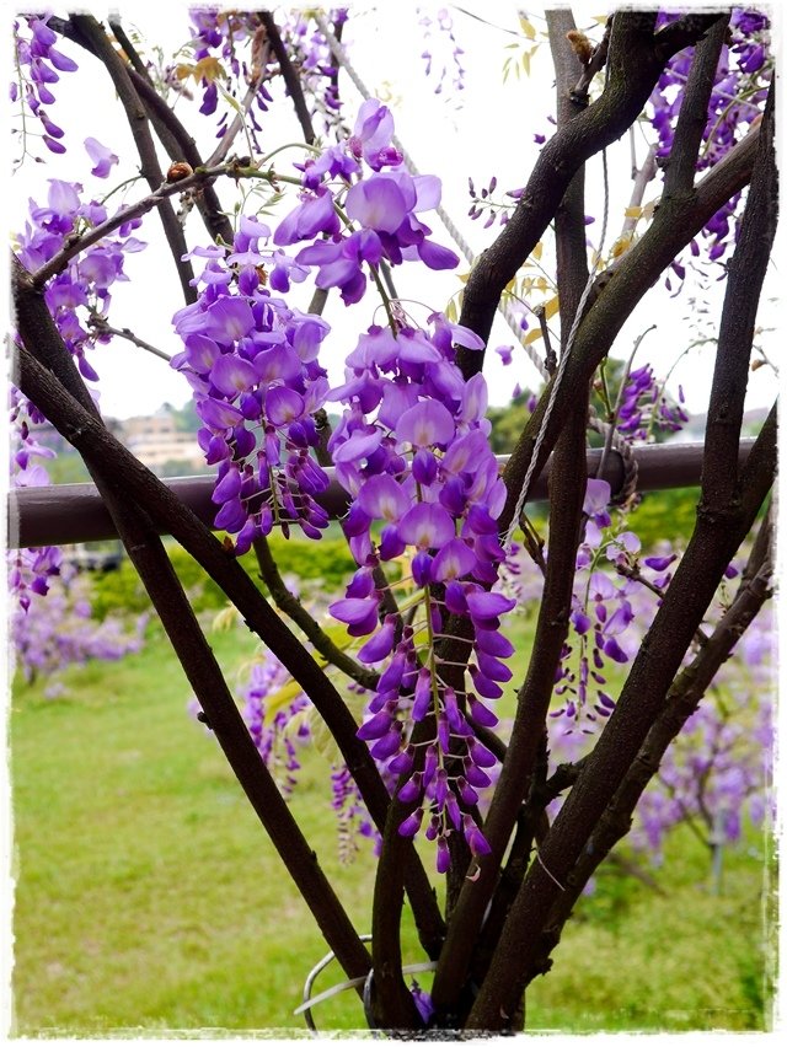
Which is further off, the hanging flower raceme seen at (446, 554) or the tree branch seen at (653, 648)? the tree branch
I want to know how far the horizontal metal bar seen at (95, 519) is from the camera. 39.5 in
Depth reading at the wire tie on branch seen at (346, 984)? 39.7 in
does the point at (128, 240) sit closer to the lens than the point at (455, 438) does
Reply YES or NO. NO
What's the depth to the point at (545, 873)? 37.8 in
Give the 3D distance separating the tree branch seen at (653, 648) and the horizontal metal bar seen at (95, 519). 14.8 in
